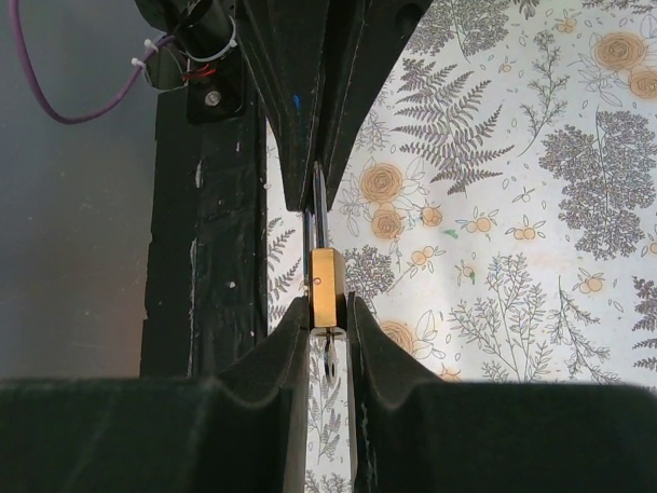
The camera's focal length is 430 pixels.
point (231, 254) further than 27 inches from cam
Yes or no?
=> No
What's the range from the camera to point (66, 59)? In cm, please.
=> 57.4
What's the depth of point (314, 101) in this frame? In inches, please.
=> 5.3
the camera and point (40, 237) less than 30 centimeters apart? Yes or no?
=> No
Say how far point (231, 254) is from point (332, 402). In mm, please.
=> 171
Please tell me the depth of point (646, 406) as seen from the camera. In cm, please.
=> 3.2
